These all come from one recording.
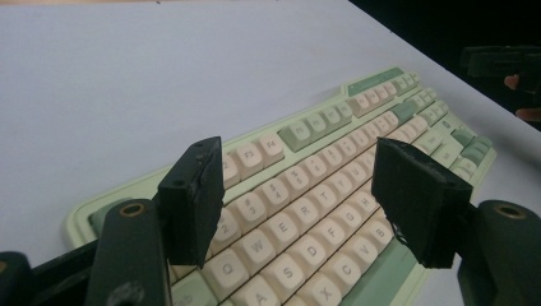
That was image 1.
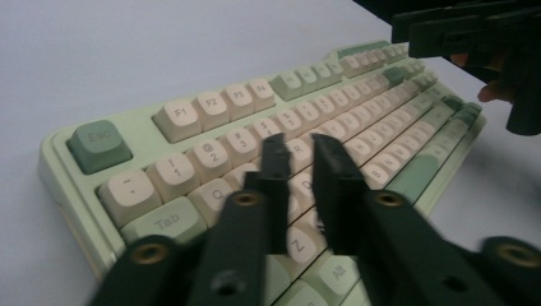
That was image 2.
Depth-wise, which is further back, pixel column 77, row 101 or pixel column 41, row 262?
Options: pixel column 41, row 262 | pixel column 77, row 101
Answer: pixel column 77, row 101
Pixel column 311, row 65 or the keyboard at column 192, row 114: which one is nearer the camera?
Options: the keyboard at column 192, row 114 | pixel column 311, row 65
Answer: the keyboard at column 192, row 114
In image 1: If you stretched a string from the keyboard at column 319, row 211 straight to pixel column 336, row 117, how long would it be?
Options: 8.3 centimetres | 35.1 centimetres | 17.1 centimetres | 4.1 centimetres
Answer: 8.3 centimetres
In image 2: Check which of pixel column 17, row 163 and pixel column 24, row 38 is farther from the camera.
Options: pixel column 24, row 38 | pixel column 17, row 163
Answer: pixel column 24, row 38
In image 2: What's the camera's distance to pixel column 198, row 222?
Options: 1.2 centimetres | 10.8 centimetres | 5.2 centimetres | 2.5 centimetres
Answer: 10.8 centimetres
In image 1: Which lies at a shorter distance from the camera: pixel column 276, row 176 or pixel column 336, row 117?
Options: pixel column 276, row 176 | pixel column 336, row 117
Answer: pixel column 276, row 176
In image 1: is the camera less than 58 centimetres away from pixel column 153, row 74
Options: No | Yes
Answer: Yes
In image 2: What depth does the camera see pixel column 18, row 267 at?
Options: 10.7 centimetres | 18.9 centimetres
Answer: 10.7 centimetres
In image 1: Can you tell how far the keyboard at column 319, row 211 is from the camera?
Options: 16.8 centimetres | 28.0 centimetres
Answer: 16.8 centimetres
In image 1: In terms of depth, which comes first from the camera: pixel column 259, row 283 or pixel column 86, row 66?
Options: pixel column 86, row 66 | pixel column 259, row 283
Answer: pixel column 259, row 283
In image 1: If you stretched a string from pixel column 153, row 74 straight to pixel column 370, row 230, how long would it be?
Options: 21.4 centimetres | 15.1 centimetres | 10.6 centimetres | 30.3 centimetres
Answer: 21.4 centimetres
